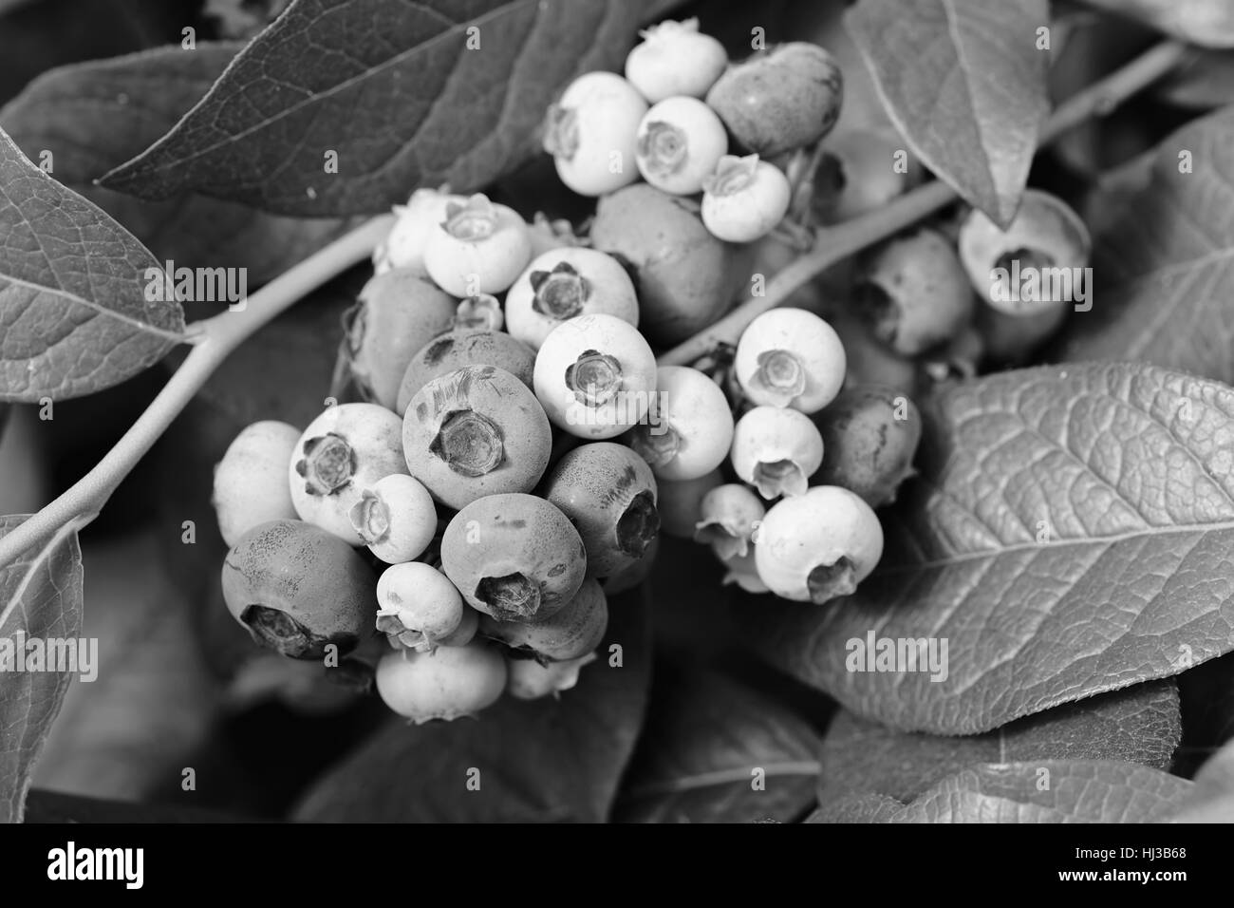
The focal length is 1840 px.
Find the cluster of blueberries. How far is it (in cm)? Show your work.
Pixel: (579, 398)
Opposite edges: (264, 645), (875, 181)
Size in pixels = √((875 − 264)² + (645 − 181)²) = 767 px
Physical size ≈ 5.9 cm
Depth = focal length × physical size / size in pixels = 1840 × 5.9 / 767 = 14.2 cm
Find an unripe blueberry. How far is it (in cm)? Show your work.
Pixel: (670, 259)
Opposite edges: (616, 193), (717, 317)
Size in pixels = √((717 − 616)² + (317 − 193)²) = 160 px
Physical size ≈ 1.3 cm
Depth = focal length × physical size / size in pixels = 1840 × 1.3 / 160 = 14.9 cm
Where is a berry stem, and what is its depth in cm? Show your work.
Pixel: (921, 204)
Opposite edges: (658, 360), (1184, 45)
Size in pixels = √((1184 − 658)² + (360 − 45)²) = 613 px
Physical size ≈ 5.4 cm
Depth = focal length × physical size / size in pixels = 1840 × 5.4 / 613 = 16.2 cm
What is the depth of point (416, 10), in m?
0.158
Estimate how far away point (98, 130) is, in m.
0.167
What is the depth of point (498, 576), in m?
0.129
